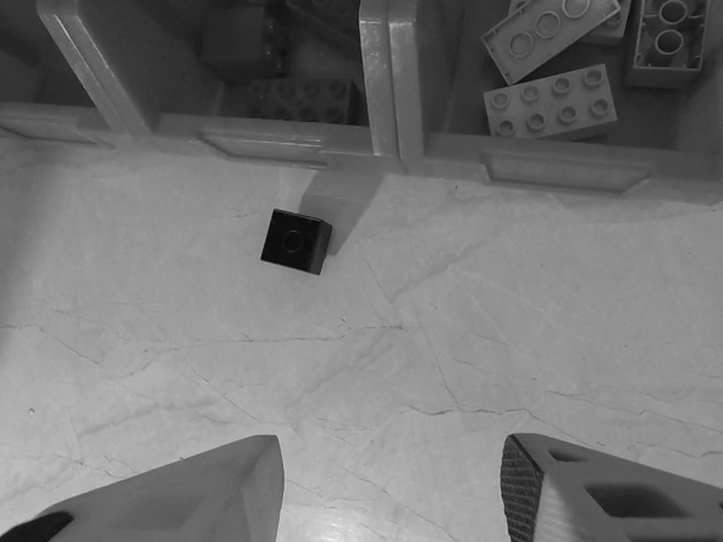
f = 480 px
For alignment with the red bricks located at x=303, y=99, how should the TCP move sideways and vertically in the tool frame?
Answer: Left 5.1 cm / up 4.3 cm.
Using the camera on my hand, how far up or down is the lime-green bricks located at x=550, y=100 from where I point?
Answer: Up 4.6 cm.
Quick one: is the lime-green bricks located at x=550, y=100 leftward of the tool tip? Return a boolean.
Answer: False
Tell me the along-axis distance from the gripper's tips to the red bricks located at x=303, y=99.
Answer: 23.2 cm.
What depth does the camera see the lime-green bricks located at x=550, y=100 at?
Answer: 25.5 cm.
